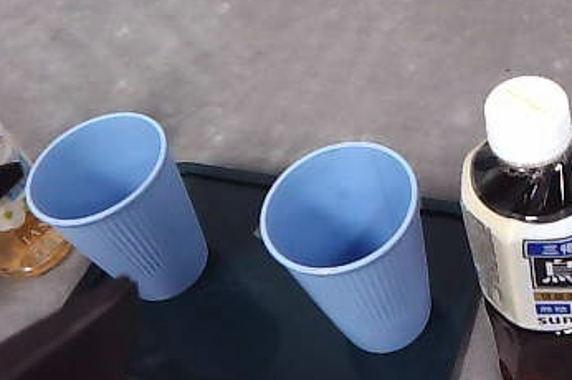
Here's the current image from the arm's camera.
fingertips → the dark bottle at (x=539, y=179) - 161 mm
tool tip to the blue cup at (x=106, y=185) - 397 mm
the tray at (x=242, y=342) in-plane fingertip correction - left: 92 mm, down: 220 mm
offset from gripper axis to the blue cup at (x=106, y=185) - left: 182 mm, down: 140 mm
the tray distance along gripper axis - 270 mm
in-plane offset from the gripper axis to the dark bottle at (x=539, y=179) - right: 53 mm, down: 48 mm
